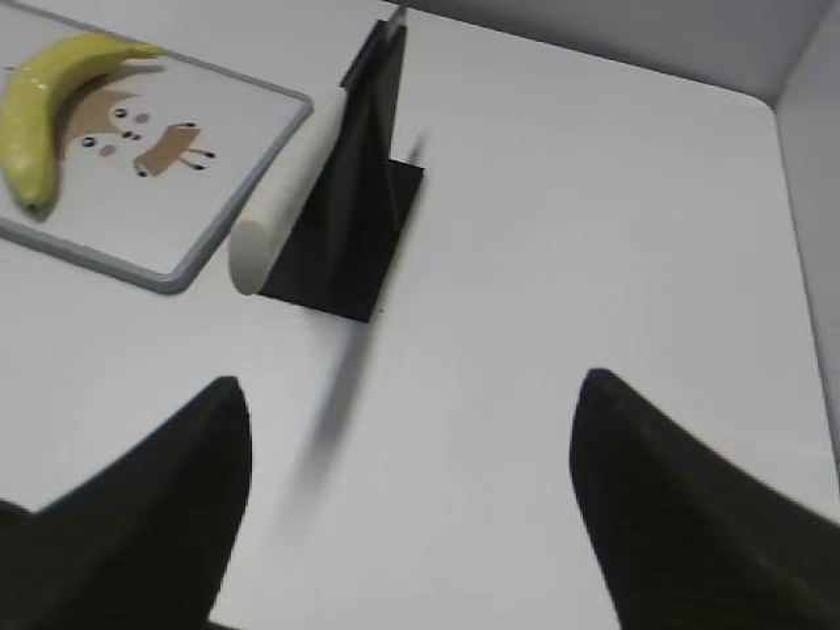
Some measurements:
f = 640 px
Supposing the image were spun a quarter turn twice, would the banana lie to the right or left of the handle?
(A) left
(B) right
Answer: (B)
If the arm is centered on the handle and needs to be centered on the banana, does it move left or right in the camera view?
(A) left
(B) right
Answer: (A)
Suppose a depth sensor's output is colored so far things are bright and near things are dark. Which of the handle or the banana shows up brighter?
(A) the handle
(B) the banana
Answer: (B)
